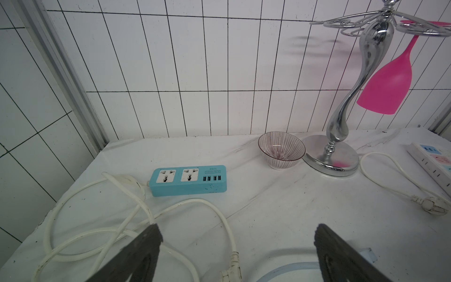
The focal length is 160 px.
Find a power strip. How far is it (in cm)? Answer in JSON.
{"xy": [173, 181], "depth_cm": 31.8}
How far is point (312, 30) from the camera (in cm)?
38.7
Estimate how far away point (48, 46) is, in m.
0.327
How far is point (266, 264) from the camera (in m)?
0.243
